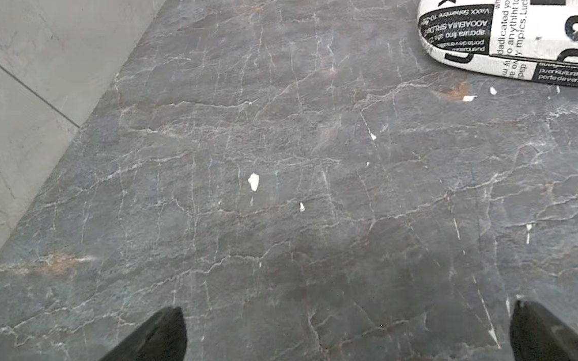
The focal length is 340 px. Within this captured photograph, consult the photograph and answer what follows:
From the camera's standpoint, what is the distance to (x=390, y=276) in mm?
153

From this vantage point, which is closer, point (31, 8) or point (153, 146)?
point (153, 146)

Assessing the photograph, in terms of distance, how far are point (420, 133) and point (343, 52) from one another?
84mm

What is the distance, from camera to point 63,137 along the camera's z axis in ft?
1.109

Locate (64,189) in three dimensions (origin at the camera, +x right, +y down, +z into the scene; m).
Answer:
(-0.140, 0.003, 0.251)

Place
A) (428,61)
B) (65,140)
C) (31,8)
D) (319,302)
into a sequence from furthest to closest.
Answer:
(65,140)
(31,8)
(428,61)
(319,302)

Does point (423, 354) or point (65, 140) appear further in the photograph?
point (65, 140)

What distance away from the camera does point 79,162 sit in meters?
0.260

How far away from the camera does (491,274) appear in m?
0.138

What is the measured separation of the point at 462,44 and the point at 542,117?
55 millimetres

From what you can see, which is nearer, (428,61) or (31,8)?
(428,61)

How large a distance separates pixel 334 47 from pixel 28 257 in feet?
0.718

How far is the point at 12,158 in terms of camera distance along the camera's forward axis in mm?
306

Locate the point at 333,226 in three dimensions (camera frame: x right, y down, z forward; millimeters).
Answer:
(24, 20, 173)

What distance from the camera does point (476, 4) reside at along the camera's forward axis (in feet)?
0.519

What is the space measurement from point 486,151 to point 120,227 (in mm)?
206

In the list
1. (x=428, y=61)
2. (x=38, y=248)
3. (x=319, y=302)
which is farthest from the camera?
(x=38, y=248)

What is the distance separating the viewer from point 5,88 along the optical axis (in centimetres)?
29.6

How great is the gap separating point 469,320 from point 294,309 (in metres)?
0.075

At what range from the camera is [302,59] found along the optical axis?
23.6 centimetres

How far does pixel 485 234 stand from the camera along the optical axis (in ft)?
0.475

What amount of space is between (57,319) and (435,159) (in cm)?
20.7

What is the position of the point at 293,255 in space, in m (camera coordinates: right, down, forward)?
(0.004, 0.033, 0.175)
